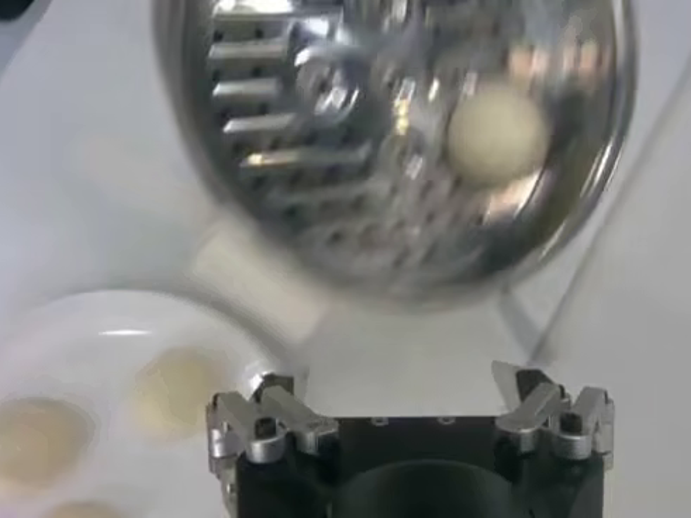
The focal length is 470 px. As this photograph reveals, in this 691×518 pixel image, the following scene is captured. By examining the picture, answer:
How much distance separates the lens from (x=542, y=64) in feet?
1.081

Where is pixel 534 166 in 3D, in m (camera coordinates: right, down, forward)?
(0.134, -0.065, 0.320)

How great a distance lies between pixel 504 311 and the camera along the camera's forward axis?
20.96 inches

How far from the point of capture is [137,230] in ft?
1.420

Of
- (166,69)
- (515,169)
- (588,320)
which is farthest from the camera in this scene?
(588,320)

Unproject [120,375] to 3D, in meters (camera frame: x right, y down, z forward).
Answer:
(-0.204, 0.106, 0.435)

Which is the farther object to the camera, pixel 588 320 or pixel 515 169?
pixel 588 320

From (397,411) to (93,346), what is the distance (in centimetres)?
30.8

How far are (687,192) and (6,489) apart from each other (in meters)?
0.809

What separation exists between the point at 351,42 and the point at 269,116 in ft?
0.251

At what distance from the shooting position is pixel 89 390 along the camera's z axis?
0.430 metres

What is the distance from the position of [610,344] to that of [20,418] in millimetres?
644

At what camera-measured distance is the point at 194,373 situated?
44.7 centimetres

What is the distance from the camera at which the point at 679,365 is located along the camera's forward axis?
601 millimetres

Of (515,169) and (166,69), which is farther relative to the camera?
(515,169)

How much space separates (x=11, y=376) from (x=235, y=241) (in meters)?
0.219

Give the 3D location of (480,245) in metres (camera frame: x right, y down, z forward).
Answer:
(0.098, -0.009, 0.328)

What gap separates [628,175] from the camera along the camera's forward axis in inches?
22.05

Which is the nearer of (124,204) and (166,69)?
(166,69)

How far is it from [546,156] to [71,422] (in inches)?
18.17

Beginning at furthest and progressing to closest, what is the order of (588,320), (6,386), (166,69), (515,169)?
(588,320) > (6,386) > (515,169) > (166,69)

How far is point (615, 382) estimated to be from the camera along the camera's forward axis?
22.78 inches

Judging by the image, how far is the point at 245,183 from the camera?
312mm
